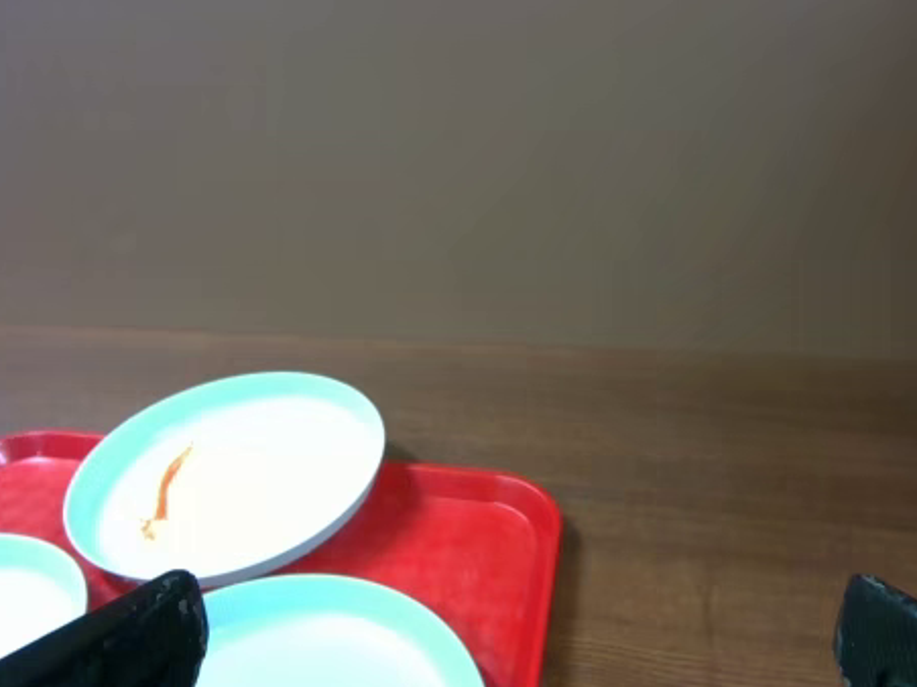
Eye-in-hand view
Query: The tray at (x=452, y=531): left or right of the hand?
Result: Left, as far as I can tell.
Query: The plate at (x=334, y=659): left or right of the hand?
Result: Left, as far as I can tell.
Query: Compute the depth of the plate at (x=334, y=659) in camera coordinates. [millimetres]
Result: I'd say 299 mm.
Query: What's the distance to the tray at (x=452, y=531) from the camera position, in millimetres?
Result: 382 mm or so.
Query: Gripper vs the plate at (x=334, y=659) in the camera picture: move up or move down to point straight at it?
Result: Down, in the image.
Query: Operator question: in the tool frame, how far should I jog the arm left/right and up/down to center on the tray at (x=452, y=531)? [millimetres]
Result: Move 41 mm to the left and 176 mm down.
